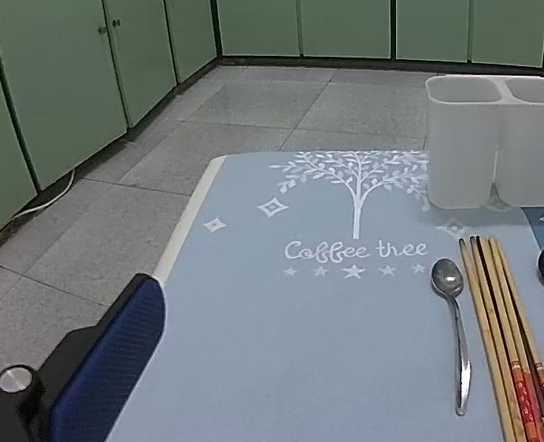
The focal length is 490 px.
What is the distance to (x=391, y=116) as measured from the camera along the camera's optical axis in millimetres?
1824

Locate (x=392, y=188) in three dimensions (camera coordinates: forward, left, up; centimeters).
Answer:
(52.4, -13.3, 3.5)

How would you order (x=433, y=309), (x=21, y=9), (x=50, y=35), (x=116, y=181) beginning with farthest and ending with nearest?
(x=116, y=181) → (x=50, y=35) → (x=21, y=9) → (x=433, y=309)

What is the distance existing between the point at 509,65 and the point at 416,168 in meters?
1.83

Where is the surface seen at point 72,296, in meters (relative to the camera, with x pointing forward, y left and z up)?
(1.203, 0.533, -0.215)

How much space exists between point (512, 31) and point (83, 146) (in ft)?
6.24

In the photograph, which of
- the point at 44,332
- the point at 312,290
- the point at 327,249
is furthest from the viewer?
the point at 44,332

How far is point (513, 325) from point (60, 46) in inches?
62.09

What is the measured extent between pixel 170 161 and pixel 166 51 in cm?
62.2

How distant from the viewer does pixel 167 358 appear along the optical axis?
37.4 centimetres

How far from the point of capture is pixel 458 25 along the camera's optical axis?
1.96 meters

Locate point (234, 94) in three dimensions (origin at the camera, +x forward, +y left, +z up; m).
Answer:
(2.177, 0.179, 0.577)

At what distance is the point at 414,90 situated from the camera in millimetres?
2008

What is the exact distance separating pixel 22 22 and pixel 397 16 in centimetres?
163.2

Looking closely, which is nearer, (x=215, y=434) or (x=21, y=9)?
(x=215, y=434)

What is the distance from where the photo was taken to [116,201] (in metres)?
1.55

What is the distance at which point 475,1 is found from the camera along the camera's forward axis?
186.6cm

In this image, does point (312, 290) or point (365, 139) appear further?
point (365, 139)

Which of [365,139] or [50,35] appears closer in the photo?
[50,35]

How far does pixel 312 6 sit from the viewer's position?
2172mm

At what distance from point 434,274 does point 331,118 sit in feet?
5.04

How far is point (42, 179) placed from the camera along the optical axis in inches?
59.91

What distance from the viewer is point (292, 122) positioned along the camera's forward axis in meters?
1.87
